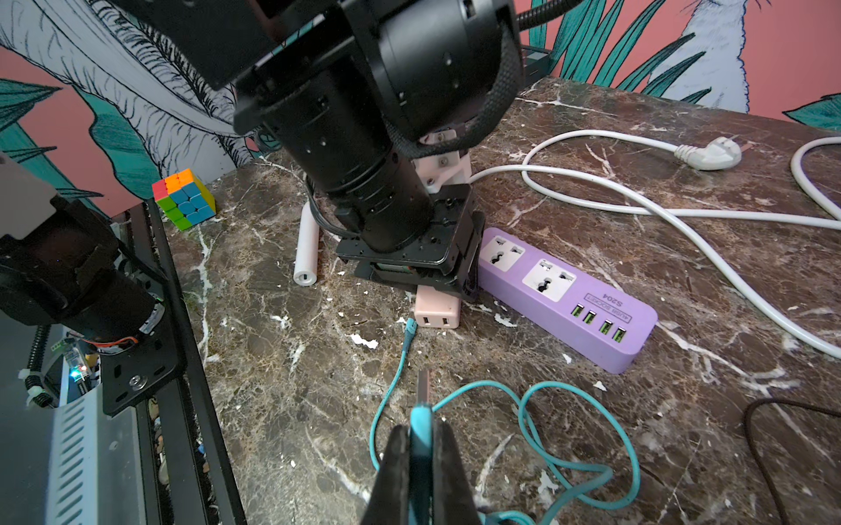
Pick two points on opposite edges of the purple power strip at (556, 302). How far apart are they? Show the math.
Real size ≈ 5.6 cm
Opposite edges: (543, 328), (575, 268)
Apparent size = √((575 - 543)² + (328 - 268)²) = 68 px
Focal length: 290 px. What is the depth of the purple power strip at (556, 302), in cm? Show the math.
Distance = focal length × real size / apparent size = 290 × 5.6 / 68 = 23.9 cm
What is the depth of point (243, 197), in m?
0.488
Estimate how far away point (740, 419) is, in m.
0.201
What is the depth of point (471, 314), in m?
0.283
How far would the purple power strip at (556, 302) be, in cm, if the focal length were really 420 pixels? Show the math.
Distance = focal length × real size / apparent size = 420 × 5.6 / 68 = 34.6 cm
